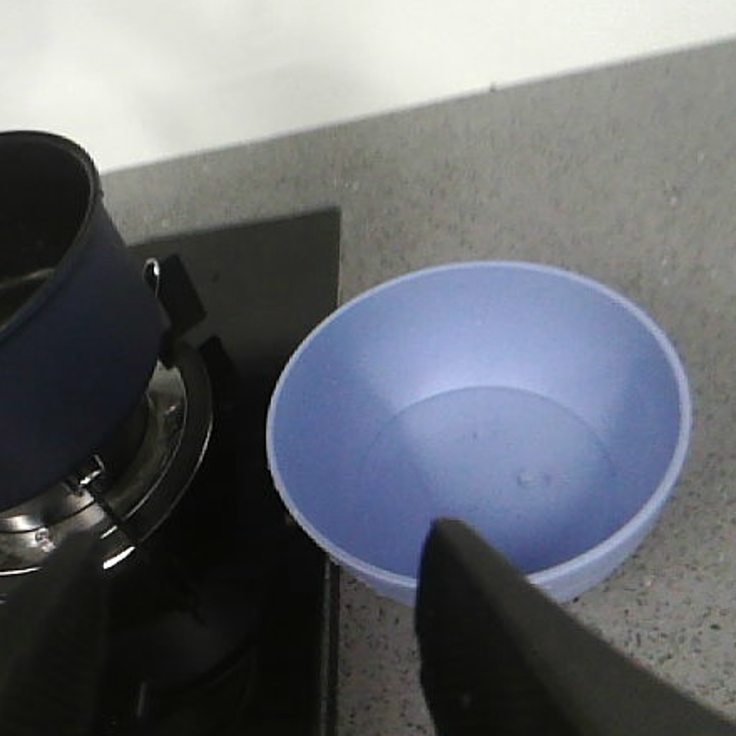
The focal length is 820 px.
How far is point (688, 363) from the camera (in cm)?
36.7
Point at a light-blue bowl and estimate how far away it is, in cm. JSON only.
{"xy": [502, 395], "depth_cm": 36.5}
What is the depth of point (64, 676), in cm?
9.1
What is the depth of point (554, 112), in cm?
51.2
